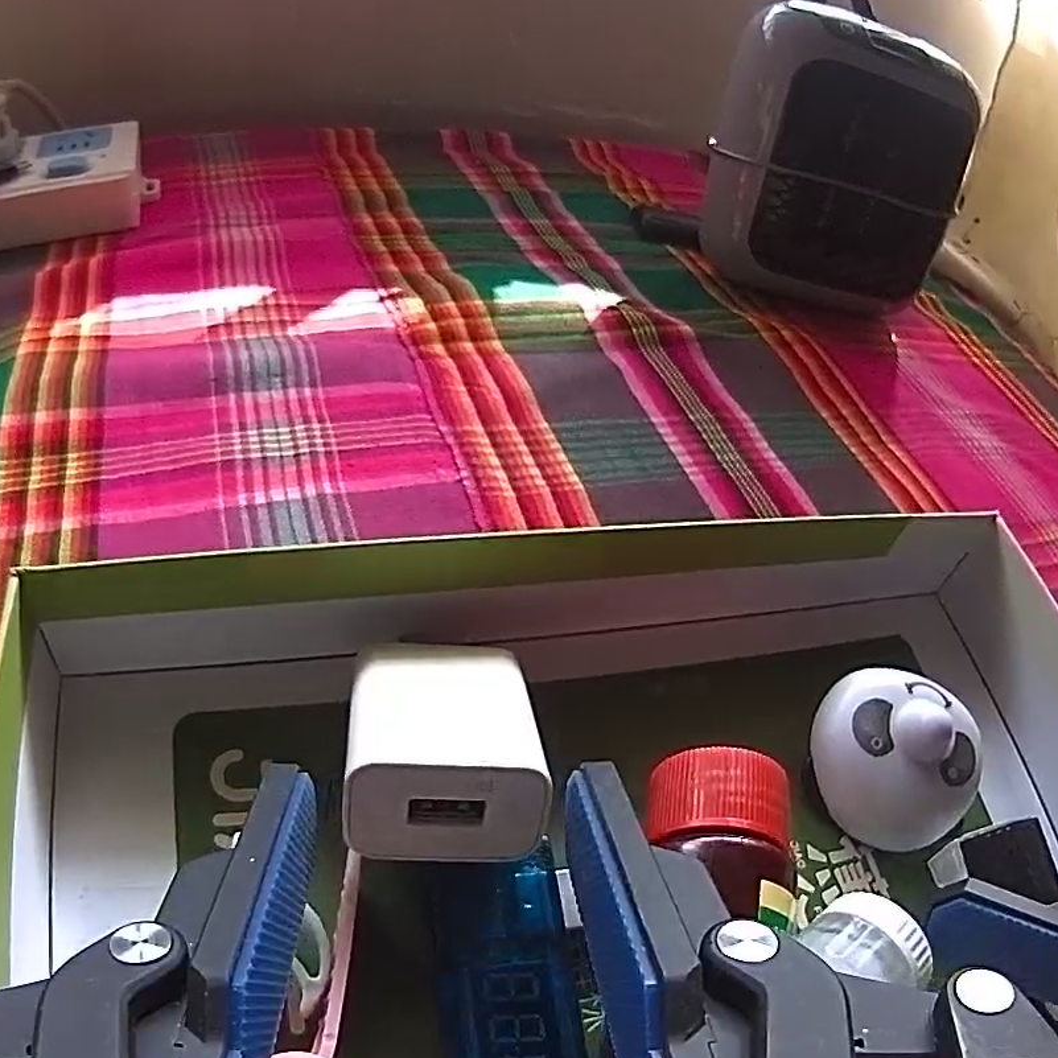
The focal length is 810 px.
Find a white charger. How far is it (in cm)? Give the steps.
Location: (447, 753)
Opposite edges: (346, 751), (546, 757)
Apparent size = √((546 − 346)² + (757 − 751)²) = 200 px
Actual size ≈ 3.2 cm
Depth = focal length × actual size ÷ apparent size = 810 × 3.2 ÷ 200 = 13.0 cm
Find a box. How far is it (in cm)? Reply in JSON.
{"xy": [986, 562], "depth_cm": 19.0}
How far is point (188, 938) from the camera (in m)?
0.079
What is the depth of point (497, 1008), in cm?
11.9
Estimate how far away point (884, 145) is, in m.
0.261
